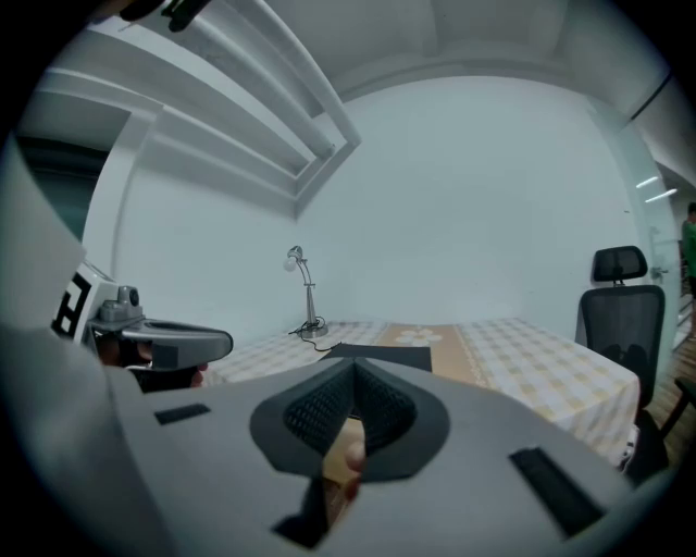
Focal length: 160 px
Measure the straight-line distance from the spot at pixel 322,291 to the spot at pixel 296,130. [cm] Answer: It's about 97.2 cm.
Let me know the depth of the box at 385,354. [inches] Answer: Roughly 11.9 in from the viewpoint.
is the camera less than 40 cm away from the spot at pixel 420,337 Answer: no
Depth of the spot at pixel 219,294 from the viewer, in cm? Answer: About 59.3 cm from the camera.
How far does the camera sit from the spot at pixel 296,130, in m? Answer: 0.721 m.
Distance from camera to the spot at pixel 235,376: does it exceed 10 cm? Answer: yes
